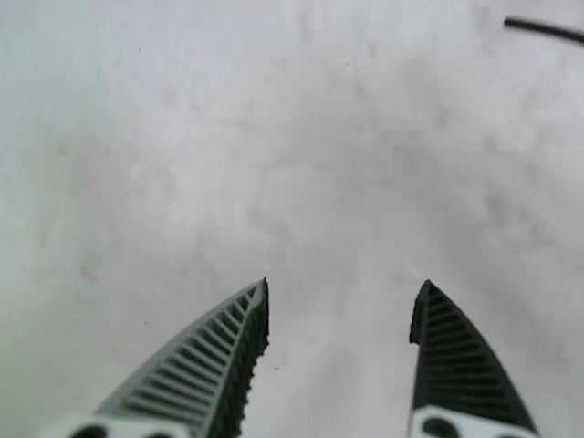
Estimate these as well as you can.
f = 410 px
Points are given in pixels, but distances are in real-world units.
Input: I want to know how far the point at [131, 351] is from the point at [284, 70]. Use a full sentence.
Output: In the real scene, the point at [131, 351] and the point at [284, 70] are separated by 12.0 centimeters, point to point.
Input: What is the distance between the camera and the point at [556, 199]? Use a full sentence.
Output: From where the picture was taken, the point at [556, 199] is about 14.1 centimeters away.
Input: What distance separates the point at [544, 15] from the camera? Use a full sentence.
Output: Looking through the camera, the point at [544, 15] is about 14.4 centimeters away.
Input: Can you measure the point at [556, 199] to the point at [27, 195]? Use a full sentence.
Output: The direct distance between the point at [556, 199] and the point at [27, 195] works out to 19.7 centimeters.
Input: I'm wondering how far the point at [346, 67] is from the point at [213, 155]. Use a full sentence.
Output: The real-world distance between the point at [213, 155] and the point at [346, 67] is approximately 5.9 centimeters.
Input: Give me the depth of the point at [346, 67]. Use a full sentence.
Output: The camera is separated from the point at [346, 67] by 15.2 centimeters.
Input: What's the depth to the point at [131, 351]? Use a full sentence.
Output: The point at [131, 351] is at a depth of 15.7 centimeters.
